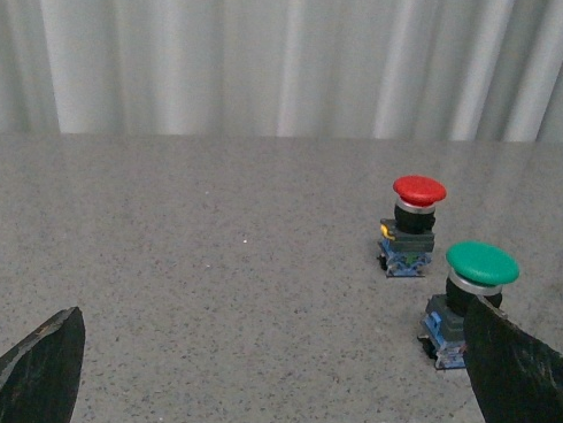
is the red button at pixel (419, 191) less than 80 mm across
Answer: Yes.
How must the green button at pixel (483, 263) translate in the camera frame (left/right, up/down, forward/back) to arrive where the red button at pixel (419, 191) is? Use mm.
Answer: 4 mm to the left, 47 mm up and 77 mm forward.
